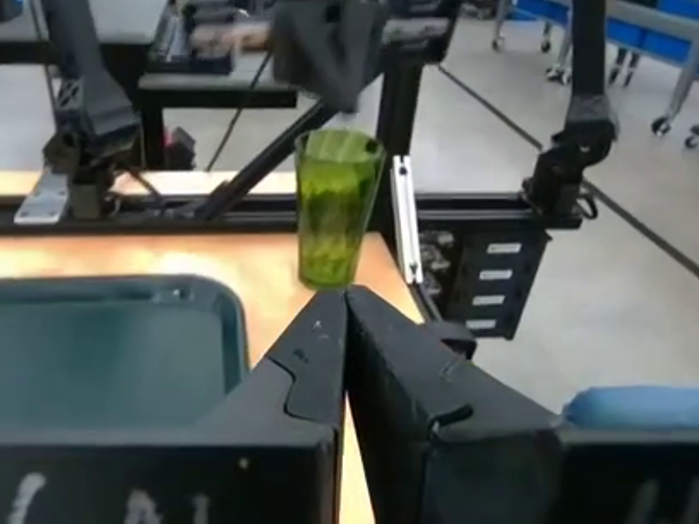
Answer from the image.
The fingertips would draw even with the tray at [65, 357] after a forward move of 323 mm.
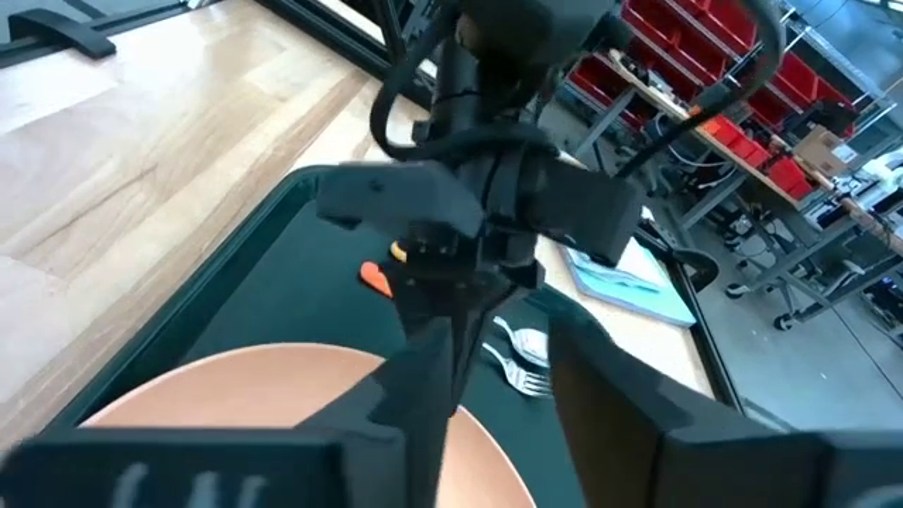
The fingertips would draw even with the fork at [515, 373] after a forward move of 219 mm.
